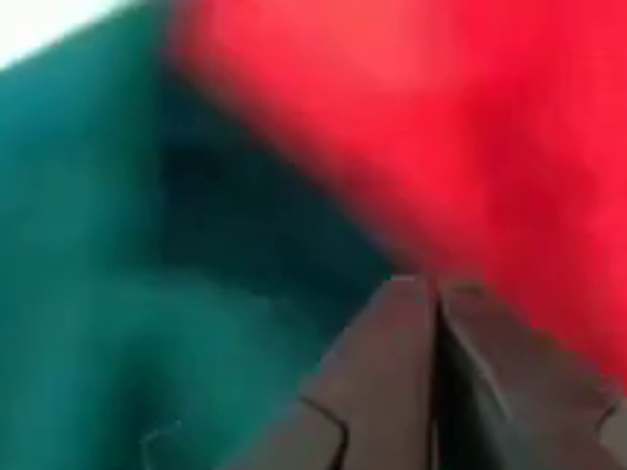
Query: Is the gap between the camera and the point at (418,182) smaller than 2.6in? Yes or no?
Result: no
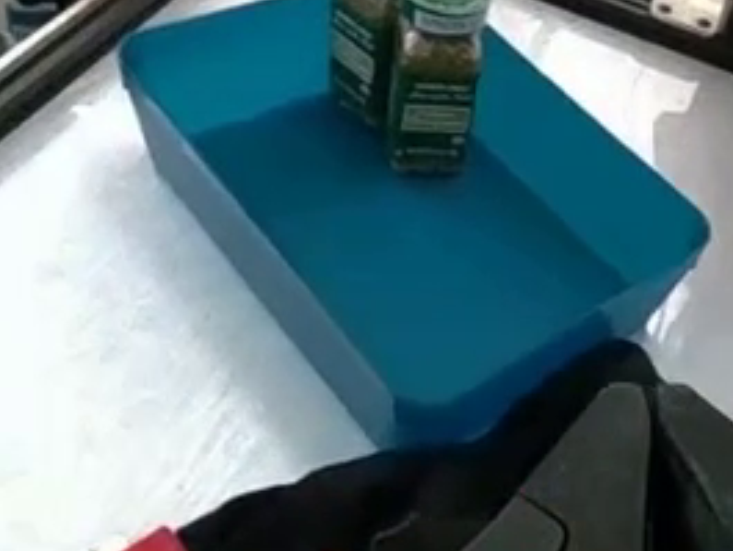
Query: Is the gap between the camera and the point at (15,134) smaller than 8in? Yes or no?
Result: no
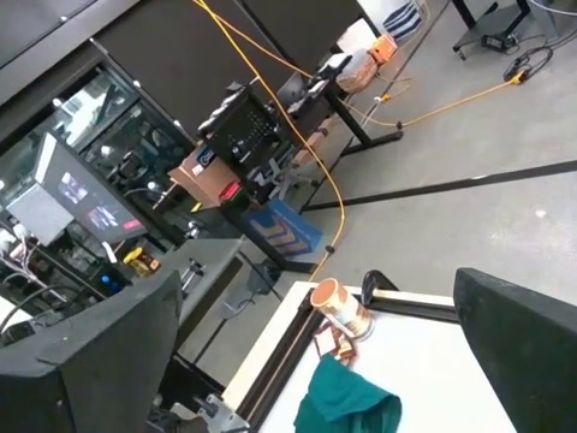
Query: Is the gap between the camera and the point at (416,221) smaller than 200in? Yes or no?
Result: yes
